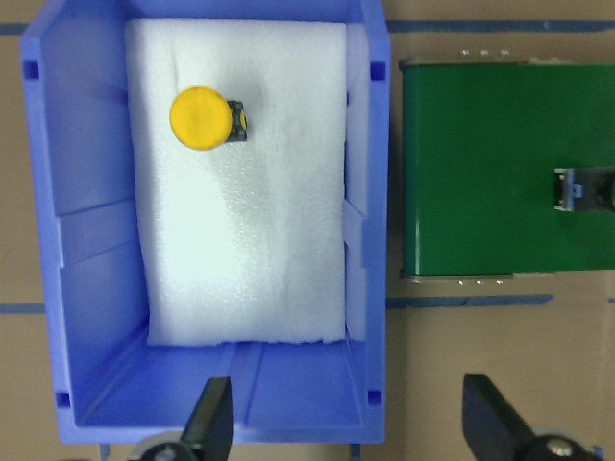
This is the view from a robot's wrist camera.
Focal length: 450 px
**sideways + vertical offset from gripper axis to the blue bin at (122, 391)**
14.5 centimetres left, 7.1 centimetres down

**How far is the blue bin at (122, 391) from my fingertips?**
21.5 centimetres

